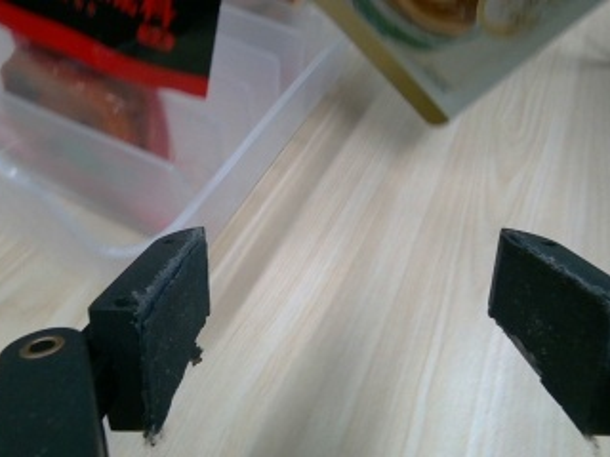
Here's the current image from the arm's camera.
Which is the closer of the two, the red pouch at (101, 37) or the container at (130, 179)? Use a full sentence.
Of the red pouch at (101, 37) and the container at (130, 179), nearest the camera position is the red pouch.

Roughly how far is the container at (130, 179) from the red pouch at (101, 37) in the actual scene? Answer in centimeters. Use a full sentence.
The red pouch at (101, 37) lies at a distance from the container at (130, 179) of about 5.3 centimeters.

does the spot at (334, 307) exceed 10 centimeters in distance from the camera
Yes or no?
Yes

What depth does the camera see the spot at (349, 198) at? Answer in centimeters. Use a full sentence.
Along the camera's viewing axis, the spot at (349, 198) is 22.9 centimeters out.

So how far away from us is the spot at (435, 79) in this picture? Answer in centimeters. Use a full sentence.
Relative to the camera, the spot at (435, 79) sits at a depth of 22.9 centimeters.

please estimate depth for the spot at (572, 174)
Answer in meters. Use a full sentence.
The range from the camera to the spot at (572, 174) is 0.256 meters.

